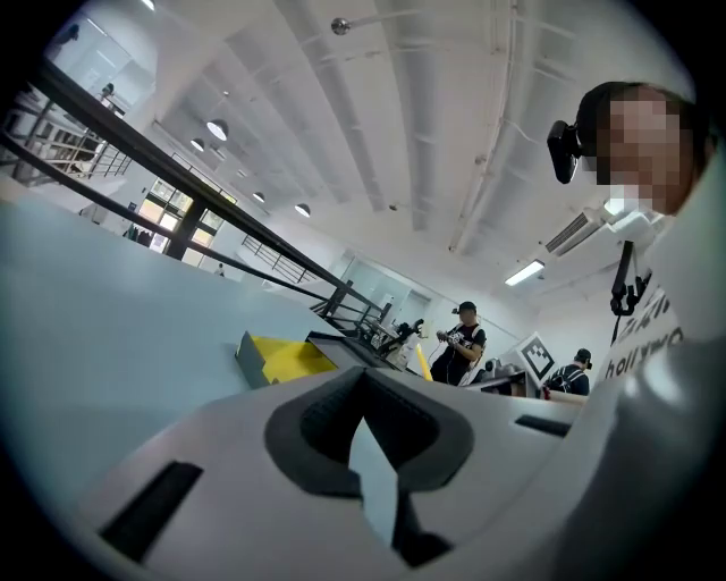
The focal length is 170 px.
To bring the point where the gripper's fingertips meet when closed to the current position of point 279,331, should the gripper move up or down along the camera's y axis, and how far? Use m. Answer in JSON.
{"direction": "down", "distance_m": 0.083}

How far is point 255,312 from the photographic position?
53.1cm

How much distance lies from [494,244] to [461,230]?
88.3cm

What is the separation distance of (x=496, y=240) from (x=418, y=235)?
2.182 meters

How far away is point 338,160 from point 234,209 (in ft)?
13.747

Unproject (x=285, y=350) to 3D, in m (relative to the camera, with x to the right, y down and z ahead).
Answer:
(-0.176, 0.142, 0.366)

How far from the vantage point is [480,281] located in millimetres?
4211

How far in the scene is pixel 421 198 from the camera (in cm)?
355.1

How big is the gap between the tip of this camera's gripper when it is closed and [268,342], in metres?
0.303

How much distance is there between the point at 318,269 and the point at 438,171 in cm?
300.9

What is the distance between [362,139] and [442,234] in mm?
3061

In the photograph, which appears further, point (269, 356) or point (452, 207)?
point (452, 207)

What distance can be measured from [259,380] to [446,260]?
5.123 meters

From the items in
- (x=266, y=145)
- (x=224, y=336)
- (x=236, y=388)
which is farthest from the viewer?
(x=266, y=145)

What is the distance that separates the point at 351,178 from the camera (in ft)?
13.560

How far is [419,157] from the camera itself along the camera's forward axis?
2.582 metres

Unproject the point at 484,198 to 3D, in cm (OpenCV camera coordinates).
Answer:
(202.3, -149.5, 224.8)

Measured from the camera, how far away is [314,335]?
1.454 feet

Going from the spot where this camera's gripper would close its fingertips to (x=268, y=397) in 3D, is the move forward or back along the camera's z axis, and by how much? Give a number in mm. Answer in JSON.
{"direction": "back", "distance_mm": 43}

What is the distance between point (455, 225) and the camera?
12.065 feet

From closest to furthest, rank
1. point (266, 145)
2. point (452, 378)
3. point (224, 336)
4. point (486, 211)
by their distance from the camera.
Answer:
point (224, 336) → point (452, 378) → point (486, 211) → point (266, 145)

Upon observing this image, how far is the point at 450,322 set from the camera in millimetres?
4305

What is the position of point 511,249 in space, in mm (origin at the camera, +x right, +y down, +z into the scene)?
(3351, -899, 3063)

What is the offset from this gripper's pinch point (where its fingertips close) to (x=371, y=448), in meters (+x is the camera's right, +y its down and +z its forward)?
(0.010, 0.217, 0.117)

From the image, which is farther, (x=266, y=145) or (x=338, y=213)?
(x=338, y=213)

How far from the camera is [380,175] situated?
11.772ft
